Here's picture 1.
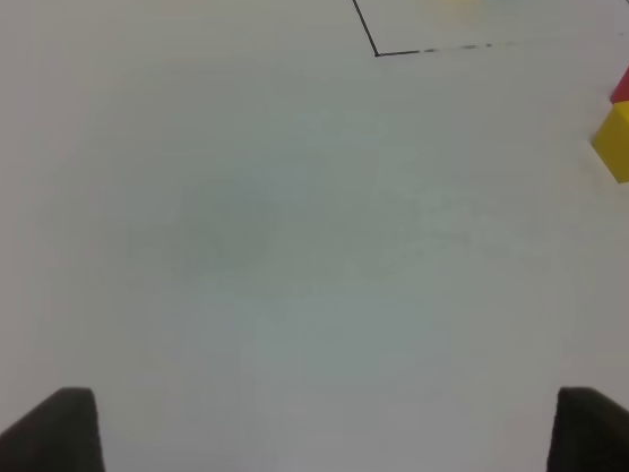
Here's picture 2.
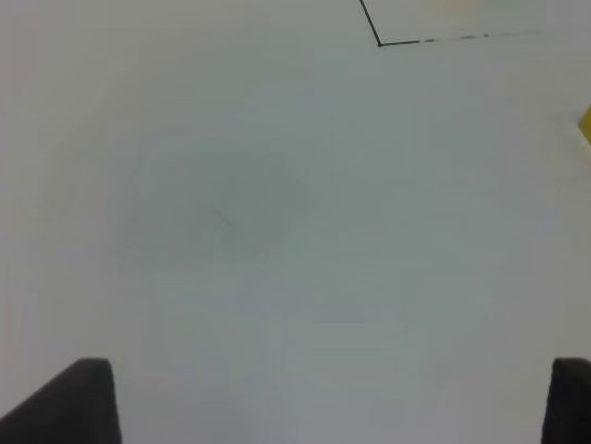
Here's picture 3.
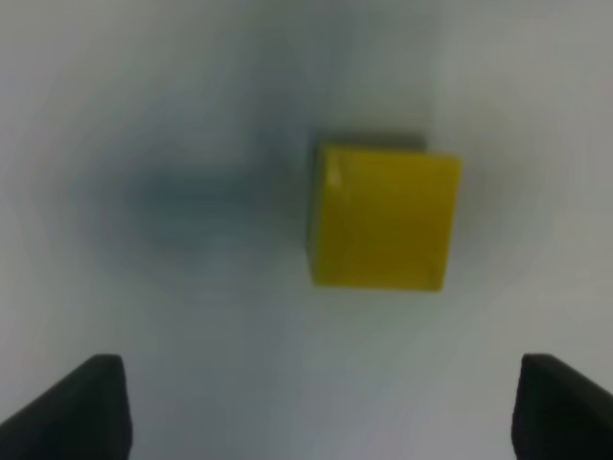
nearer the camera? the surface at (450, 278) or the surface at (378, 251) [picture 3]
surface at (378, 251)
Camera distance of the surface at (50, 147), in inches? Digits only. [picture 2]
17.0
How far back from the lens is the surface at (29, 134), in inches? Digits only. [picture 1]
17.2
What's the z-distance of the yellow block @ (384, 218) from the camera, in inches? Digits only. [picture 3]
6.7
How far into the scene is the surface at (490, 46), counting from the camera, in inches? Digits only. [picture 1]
20.9
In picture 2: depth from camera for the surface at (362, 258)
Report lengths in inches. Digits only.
15.7
